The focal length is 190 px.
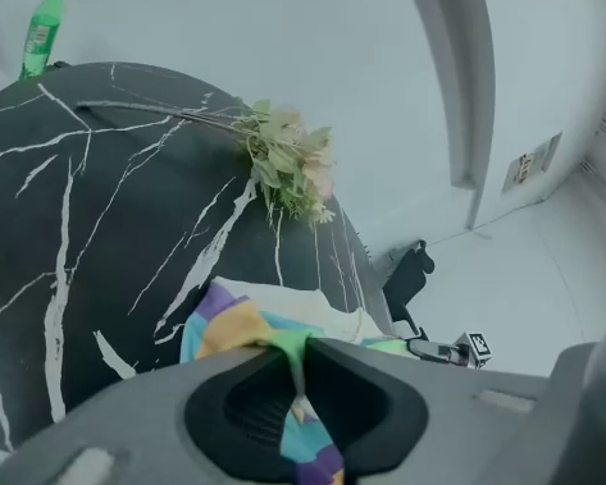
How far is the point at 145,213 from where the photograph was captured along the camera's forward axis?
0.109m

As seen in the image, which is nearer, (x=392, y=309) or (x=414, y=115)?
(x=414, y=115)

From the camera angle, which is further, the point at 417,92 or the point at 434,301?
the point at 434,301

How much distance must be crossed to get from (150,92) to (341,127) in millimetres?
734

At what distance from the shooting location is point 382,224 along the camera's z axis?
1404mm

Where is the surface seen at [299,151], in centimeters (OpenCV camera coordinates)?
(-0.4, -10.8, 21.6)

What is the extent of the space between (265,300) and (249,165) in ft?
0.601

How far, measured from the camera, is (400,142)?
0.820 m

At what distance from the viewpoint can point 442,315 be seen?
57.85 inches

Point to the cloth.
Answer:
(268,333)

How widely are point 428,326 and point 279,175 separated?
193.1 centimetres

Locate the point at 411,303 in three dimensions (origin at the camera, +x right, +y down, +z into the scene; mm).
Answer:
(1027, 577, 1651)

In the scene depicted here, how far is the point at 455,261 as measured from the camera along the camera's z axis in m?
1.532

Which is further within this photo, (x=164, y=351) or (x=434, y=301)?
(x=434, y=301)

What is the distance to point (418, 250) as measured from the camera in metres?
1.484

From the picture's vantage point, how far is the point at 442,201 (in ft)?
3.823

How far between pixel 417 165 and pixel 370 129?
40.8 cm

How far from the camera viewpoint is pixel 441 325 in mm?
1448
